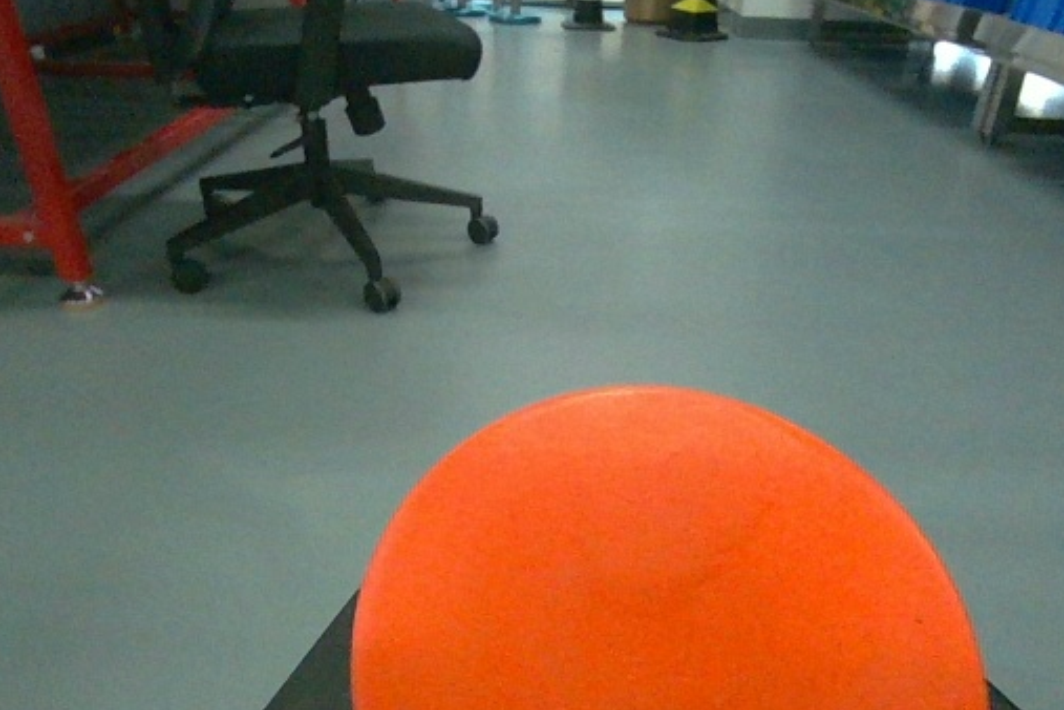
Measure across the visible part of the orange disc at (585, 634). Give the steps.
True size ≈ 4.9 cm
Edge pixels: (353, 634), (974, 634)
Size in pixels = 974 − 353 = 621 px
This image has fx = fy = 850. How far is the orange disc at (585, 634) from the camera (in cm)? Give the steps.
Depth = focal length × true size ÷ size in pixels = 850 × 4.9 ÷ 621 = 6.7 cm
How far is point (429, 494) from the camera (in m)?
0.07
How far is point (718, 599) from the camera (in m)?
0.06
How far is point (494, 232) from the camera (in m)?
1.76
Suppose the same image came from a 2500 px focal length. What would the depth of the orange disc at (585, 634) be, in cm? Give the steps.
Depth = focal length × true size ÷ size in pixels = 2500 × 4.9 ÷ 621 = 19.7 cm
